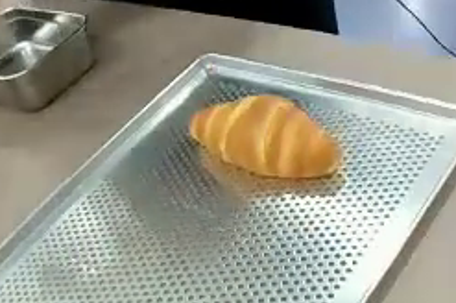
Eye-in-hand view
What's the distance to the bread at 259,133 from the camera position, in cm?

I'd say 52.1 cm.

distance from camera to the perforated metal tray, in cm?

The camera is 48.5 cm from the perforated metal tray.

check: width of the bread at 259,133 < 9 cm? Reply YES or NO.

YES

